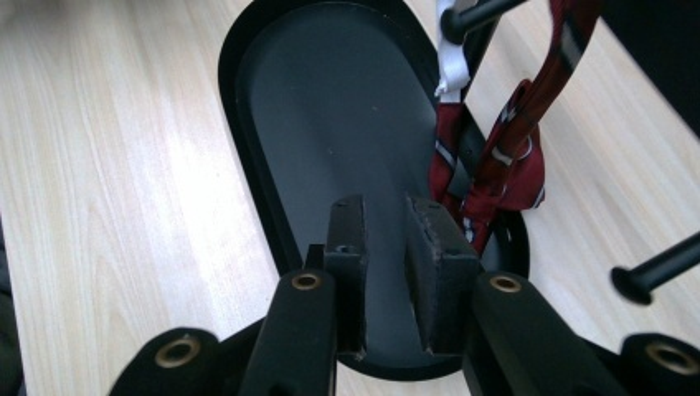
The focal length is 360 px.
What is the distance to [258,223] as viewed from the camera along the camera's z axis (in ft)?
0.869

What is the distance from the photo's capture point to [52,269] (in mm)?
267

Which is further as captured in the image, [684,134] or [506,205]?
[684,134]

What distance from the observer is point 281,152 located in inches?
10.79

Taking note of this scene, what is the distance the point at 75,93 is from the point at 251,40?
16.0 cm

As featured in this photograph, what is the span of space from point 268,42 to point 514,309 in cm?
29.3

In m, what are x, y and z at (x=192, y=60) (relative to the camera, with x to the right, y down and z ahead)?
(-0.134, -0.117, 0.305)

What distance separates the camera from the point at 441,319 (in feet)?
0.245

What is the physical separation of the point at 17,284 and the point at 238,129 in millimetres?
201

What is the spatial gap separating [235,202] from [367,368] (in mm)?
151

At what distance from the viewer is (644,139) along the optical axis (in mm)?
259

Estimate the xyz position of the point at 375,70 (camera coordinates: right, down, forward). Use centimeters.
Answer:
(2.1, -10.1, 28.4)

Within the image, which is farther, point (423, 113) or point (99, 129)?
point (99, 129)

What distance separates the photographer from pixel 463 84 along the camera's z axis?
0.598 feet

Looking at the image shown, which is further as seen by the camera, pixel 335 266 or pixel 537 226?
pixel 537 226

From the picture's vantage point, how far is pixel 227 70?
0.926ft

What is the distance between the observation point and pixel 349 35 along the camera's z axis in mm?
293

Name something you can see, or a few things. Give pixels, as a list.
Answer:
- tie [504, 165]
